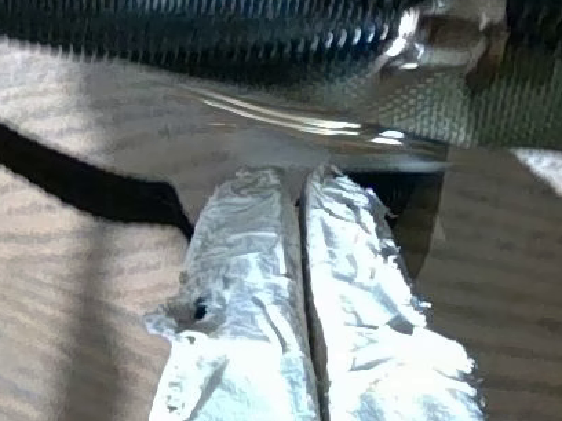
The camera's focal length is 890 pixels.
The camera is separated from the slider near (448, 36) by 9.9 centimeters.
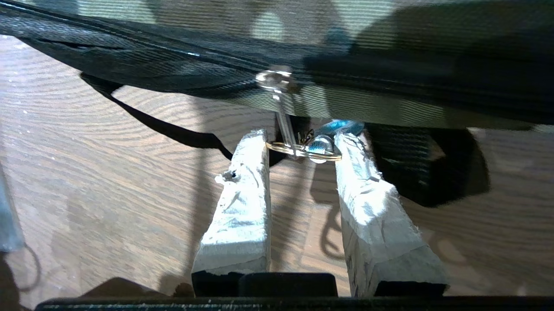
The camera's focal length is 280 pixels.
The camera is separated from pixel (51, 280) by 43.6 centimeters.
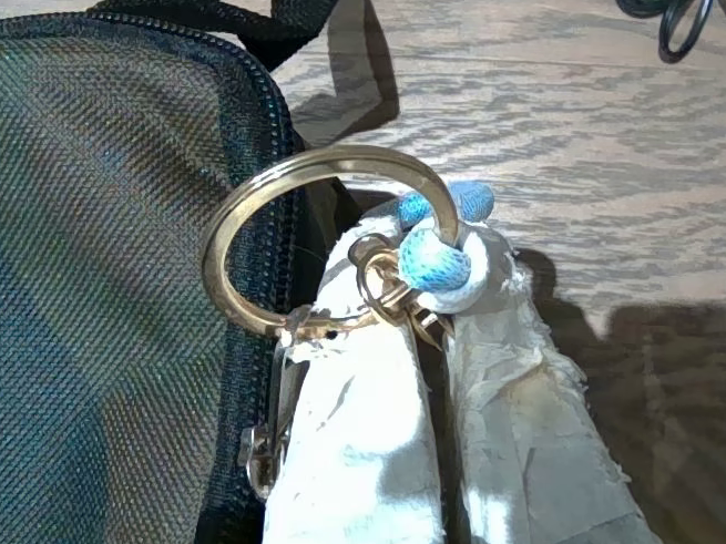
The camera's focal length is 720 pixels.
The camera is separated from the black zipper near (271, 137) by 13.2 centimeters.
